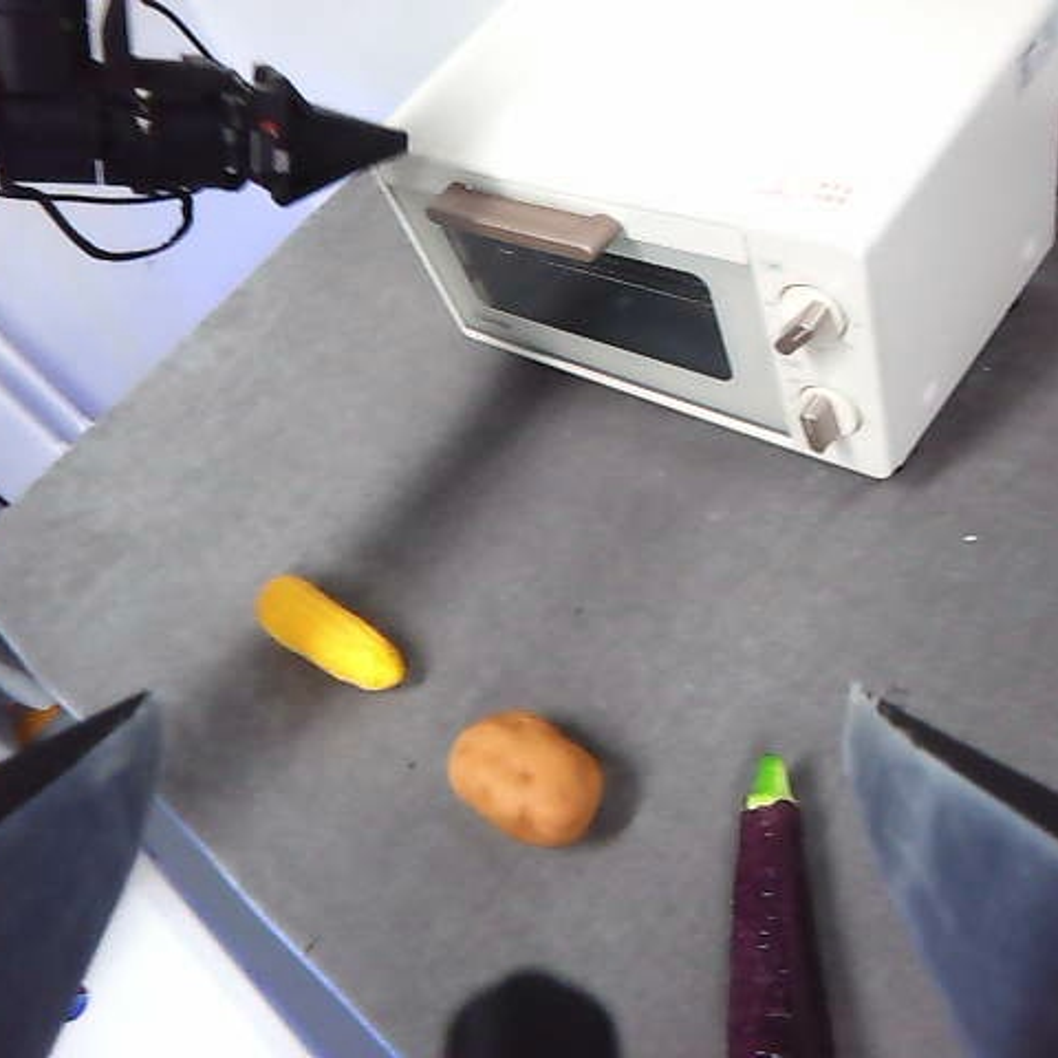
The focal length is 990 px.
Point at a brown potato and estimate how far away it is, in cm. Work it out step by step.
Location: (527, 776)
Edge pixels: (465, 730), (590, 825)
Apparent size = sqrt((590 - 465)^2 + (825 - 730)^2) = 157 px
Actual size: about 8.6 cm
Depth = focal length * actual size / apparent size = 990 * 8.6 / 157 = 54.2 cm
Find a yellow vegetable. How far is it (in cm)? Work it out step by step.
Location: (303, 618)
Edge pixels: (313, 661), (348, 611)
Apparent size = sqrt((348 - 313)^2 + (661 - 611)^2) = 61 px
Actual size: about 4.0 cm
Depth = focal length * actual size / apparent size = 990 * 4.0 / 61 = 64.9 cm
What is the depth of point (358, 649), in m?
0.634
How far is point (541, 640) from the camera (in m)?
0.631
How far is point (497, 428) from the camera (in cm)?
75.3
